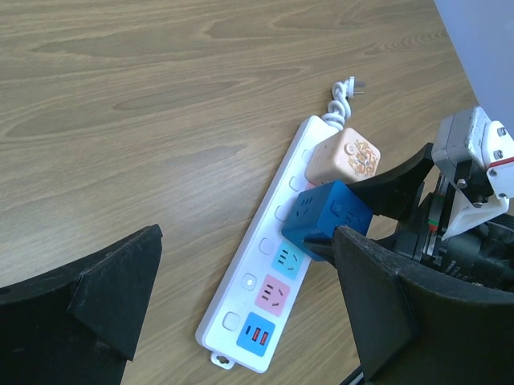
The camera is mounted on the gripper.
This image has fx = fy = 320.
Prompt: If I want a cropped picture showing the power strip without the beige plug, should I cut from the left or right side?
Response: Right.

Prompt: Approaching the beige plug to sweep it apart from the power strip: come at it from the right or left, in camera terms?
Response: Left.

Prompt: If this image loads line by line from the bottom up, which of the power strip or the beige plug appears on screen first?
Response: The power strip.

